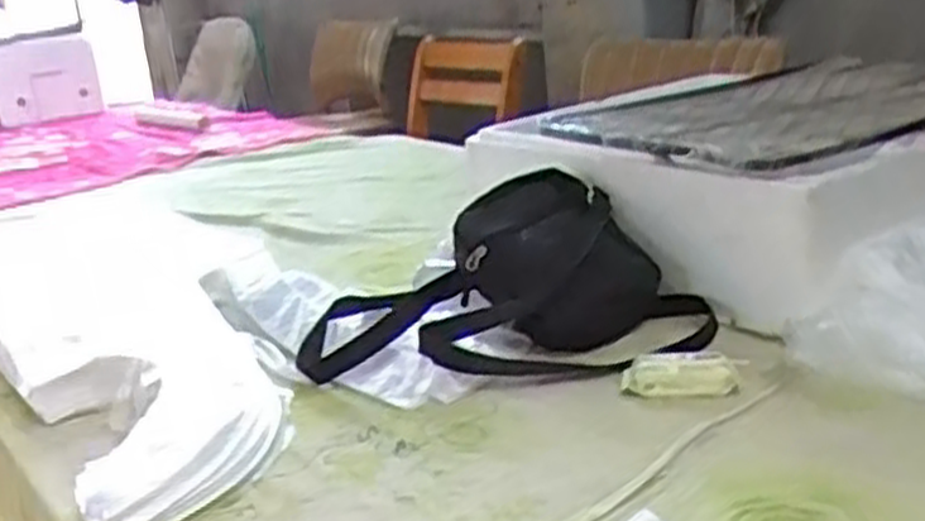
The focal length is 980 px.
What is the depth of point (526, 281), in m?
0.840
